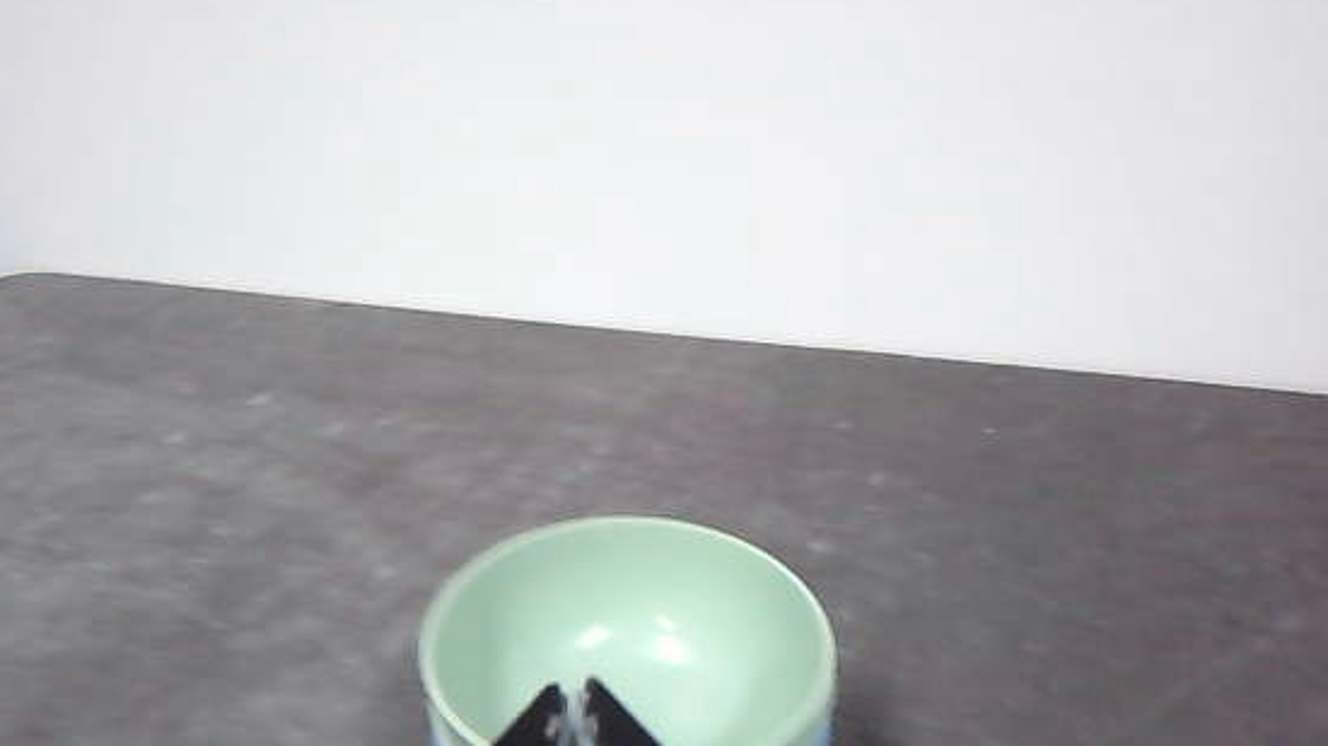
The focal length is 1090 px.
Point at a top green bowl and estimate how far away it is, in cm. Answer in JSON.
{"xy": [691, 624], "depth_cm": 41.7}
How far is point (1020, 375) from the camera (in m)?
0.735
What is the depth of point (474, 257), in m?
0.861
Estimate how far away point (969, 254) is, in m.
0.726
